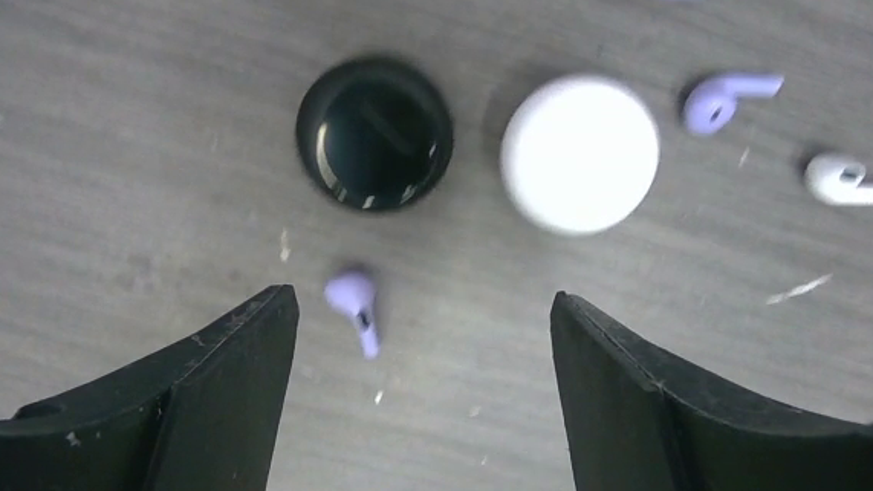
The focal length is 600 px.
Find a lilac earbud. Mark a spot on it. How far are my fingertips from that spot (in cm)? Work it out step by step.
Where the fingertips would meet: at (420, 301), depth ≈ 14.9 cm
Lilac earbud: at (710, 107), depth ≈ 18.7 cm
Forward = object depth − fingertip depth = 18.7 − 14.9 = 3.8 cm
Right of the fingertips ≈ 9.0 cm
Down from the fingertips ≈ -5.6 cm
Distance = √(forward² + right² + down²) = √(3.8² + 9.0² + (-5.6)²) = 11.3 cm
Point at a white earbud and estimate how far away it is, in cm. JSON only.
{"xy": [835, 178], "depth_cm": 19.7}
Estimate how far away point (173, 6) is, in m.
0.186
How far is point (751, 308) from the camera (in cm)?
21.7
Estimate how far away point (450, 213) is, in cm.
20.5
